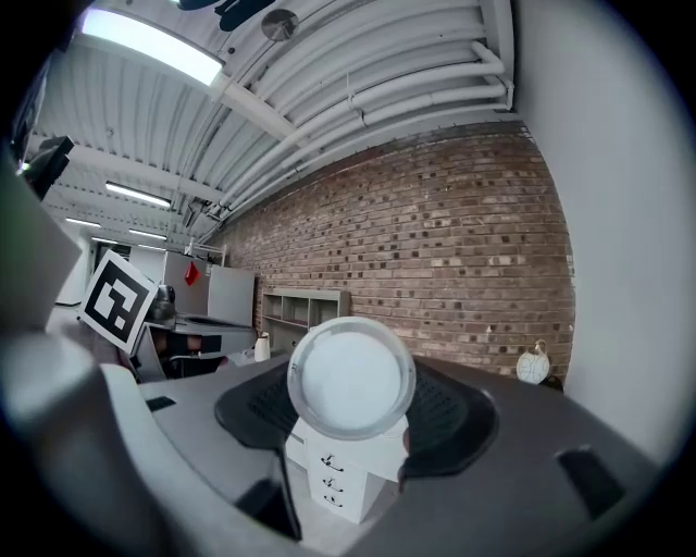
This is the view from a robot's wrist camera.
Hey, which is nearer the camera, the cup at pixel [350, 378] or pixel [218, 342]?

The cup at pixel [350, 378] is nearer the lens.

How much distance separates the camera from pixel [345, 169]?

Maybe 123 cm.

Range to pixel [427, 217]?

Somewhere near 89 cm.

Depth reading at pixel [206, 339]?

Approximately 13 cm.

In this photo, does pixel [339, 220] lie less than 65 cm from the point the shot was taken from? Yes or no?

No.

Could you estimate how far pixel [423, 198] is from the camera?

The camera is 90 cm from pixel [423, 198].

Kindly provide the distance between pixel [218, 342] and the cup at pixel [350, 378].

My estimate is 16 cm.

